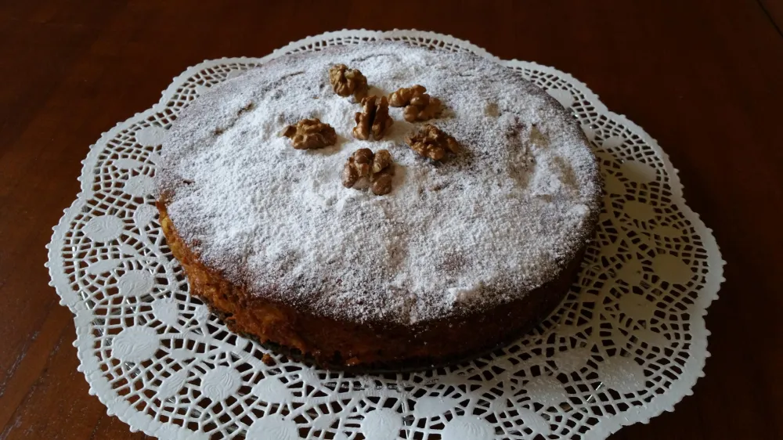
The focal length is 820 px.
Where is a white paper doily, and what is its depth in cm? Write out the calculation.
Position in the image: (484, 397)
Edge pixels: (52, 284), (709, 303)
Size in pixels = sqrt((709 - 52)**2 + (303 - 284)**2) = 657 px
Physical size ~ 34.1 cm
Distance from the camera = focal length * physical size / size in pixels = 820 * 34.1 / 657 = 42.6 cm
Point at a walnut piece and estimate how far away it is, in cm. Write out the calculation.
Position in the image: (310, 134)
Edge pixels: (280, 133), (337, 135)
Size in pixels = sqrt((337 - 280)**2 + (135 - 133)**2) = 57 px
Physical size ~ 3.1 cm
Distance from the camera = focal length * physical size / size in pixels = 820 * 3.1 / 57 = 44.6 cm
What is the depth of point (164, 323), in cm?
43.0
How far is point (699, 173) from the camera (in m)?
0.53
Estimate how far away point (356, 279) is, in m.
0.40
